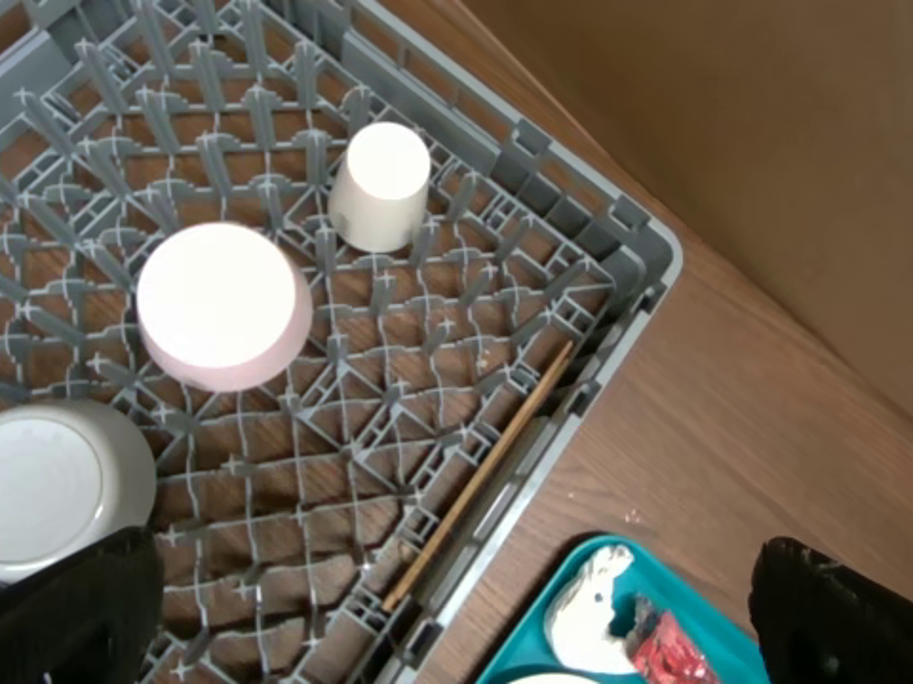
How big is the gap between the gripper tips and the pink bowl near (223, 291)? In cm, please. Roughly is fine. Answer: about 35 centimeters
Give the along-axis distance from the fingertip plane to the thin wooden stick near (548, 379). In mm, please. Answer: about 373 millimeters
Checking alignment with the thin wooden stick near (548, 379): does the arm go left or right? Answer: right
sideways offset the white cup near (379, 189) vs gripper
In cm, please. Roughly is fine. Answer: 5 centimeters left
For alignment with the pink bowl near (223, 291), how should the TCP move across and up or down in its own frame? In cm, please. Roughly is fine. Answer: 15 centimeters left, 7 centimeters down
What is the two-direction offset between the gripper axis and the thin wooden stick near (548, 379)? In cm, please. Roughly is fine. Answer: 7 centimeters right, 18 centimeters down
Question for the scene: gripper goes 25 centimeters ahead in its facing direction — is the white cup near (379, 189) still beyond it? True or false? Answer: true
